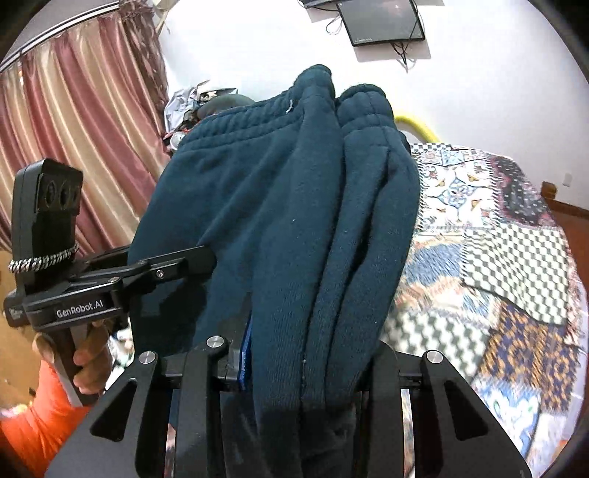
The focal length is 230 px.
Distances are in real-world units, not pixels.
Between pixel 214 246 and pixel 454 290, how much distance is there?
0.996 feet

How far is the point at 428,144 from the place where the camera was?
1.761ft

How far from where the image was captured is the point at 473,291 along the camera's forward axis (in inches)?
9.16

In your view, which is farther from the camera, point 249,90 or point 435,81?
point 249,90

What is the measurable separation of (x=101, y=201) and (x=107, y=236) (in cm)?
24.9

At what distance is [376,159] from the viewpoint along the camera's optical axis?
0.300 ft

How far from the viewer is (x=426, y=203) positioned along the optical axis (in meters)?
0.474

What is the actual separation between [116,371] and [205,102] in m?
1.663

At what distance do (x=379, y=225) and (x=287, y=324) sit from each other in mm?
50

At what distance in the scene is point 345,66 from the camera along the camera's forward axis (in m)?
0.978

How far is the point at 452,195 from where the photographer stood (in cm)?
43.2

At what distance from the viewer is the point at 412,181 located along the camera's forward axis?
0.082 m

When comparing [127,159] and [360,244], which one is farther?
[127,159]

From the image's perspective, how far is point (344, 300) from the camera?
7.7 cm

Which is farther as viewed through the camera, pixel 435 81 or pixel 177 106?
pixel 177 106

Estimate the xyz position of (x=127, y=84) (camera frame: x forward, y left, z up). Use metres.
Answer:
(1.129, 1.279, 1.275)

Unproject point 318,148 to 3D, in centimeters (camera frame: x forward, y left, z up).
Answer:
(10.2, -1.5, 4.6)
